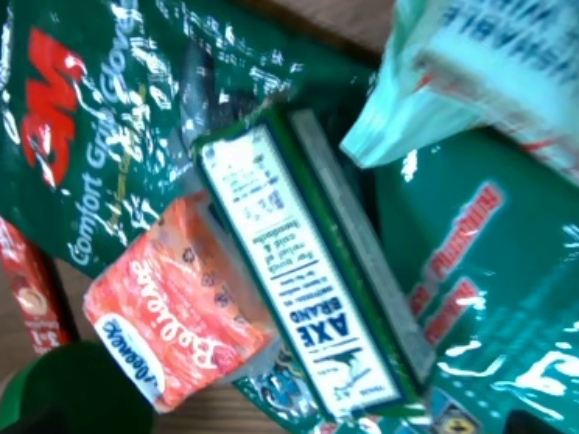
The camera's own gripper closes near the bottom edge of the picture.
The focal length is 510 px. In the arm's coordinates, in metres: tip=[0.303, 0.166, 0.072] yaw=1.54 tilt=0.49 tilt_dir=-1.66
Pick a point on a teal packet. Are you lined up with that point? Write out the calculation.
Teal packet: pixel (553, 332)
Spot straight below the gripper: (371, 312)
Error right in the picture ≈ 0.044 m
Error up in the picture ≈ -0.005 m
Picture right, in the arm's axes = (cos(yaw), sin(yaw)) = (cos(1.54), sin(1.54)) = (0.031, 1.000)
Picture up, in the arm's axes = (-sin(yaw), cos(yaw)) = (-1.000, 0.031)
Move = error right * picture right + error up * picture up = 0.044 * (0.031, 1.000) + (-0.005) * (-1.000, 0.031) = (0.006, 0.044) m
Goal = tip + move = (0.303, 0.166) + (0.006, 0.044) = (0.309, 0.210) m
Distance to move = sqrt(0.006^2 + 0.044^2) = 0.044 m
Lined up (within 0.02 m)? 0.044 >= 0.02, so no
